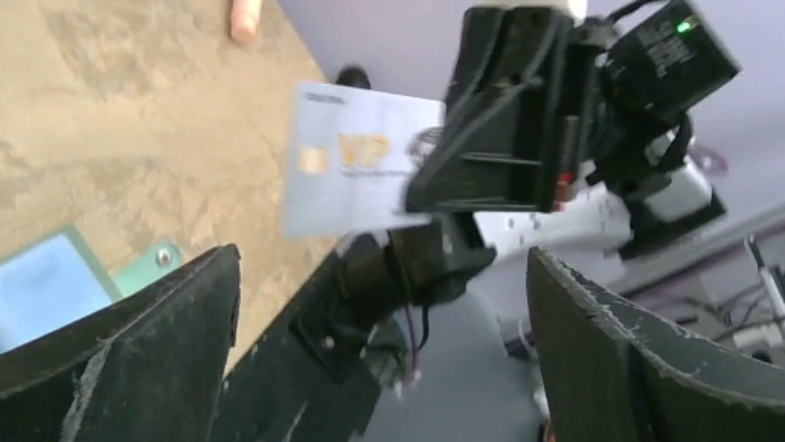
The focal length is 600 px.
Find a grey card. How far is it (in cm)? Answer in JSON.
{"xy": [354, 137], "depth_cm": 21.6}
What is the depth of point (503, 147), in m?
0.28
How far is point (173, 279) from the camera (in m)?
0.12
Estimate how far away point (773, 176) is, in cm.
72.5
